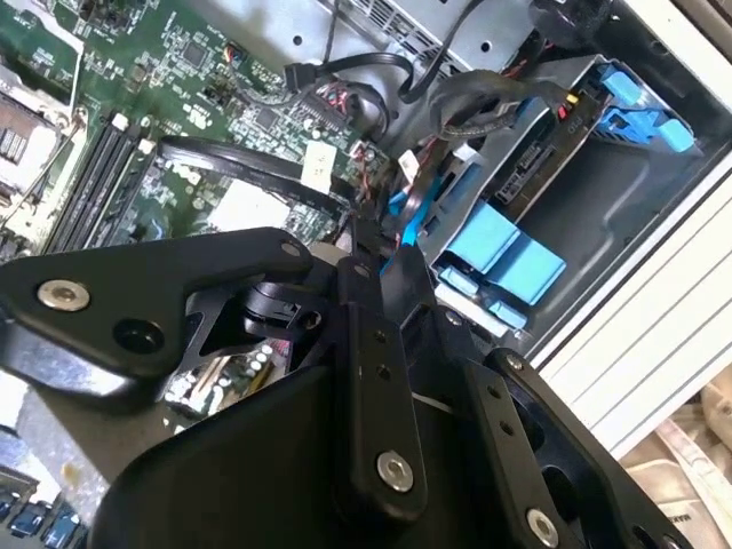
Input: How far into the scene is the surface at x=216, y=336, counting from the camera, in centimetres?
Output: 9.7 cm
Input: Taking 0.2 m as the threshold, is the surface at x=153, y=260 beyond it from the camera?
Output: No
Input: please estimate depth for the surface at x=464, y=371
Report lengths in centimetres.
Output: 9.4 cm
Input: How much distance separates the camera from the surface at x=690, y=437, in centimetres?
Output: 62.1 cm
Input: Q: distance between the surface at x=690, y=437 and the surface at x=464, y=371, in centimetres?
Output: 71.1 cm
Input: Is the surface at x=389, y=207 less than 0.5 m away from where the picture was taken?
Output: Yes
